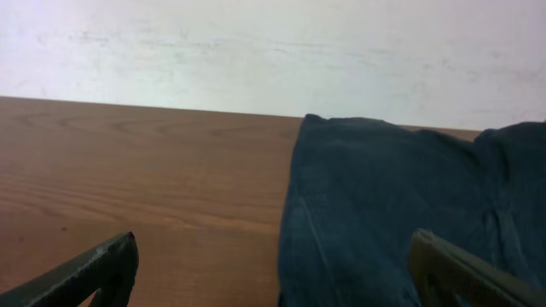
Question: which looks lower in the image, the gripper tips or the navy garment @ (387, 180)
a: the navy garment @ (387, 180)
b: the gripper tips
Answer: b

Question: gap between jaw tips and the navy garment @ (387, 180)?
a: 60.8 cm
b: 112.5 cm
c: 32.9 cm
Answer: c

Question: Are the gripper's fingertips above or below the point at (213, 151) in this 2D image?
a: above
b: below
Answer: b

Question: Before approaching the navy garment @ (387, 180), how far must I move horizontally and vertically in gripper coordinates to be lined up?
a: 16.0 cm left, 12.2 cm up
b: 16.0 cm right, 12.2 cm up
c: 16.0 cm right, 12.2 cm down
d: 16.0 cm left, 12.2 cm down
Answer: c

